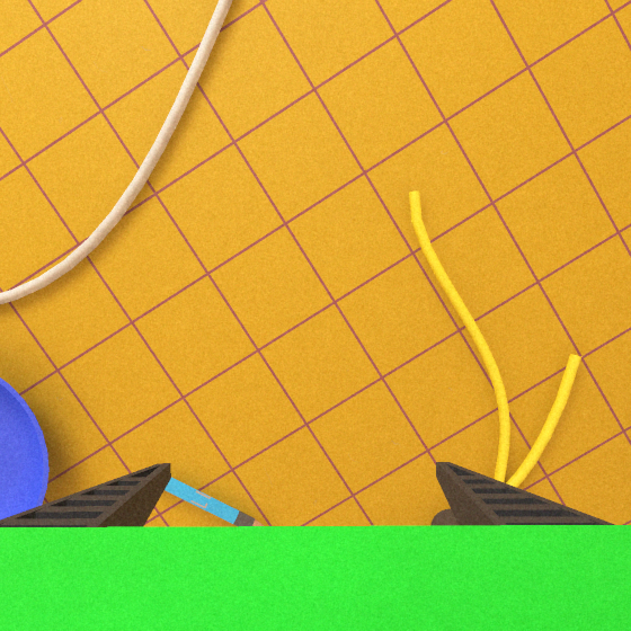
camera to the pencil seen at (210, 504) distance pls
Around 26.4 centimeters
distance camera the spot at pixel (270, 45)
Around 24.5 centimeters
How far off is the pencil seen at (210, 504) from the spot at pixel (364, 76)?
Around 27.3 centimeters
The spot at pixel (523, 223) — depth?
Around 25.6 centimeters
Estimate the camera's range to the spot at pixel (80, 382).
Around 26.4 centimeters
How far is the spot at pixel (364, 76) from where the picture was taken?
Around 24.7 centimeters
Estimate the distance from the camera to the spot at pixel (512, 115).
Around 25.0 centimeters
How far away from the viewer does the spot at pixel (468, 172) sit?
Around 25.3 centimeters
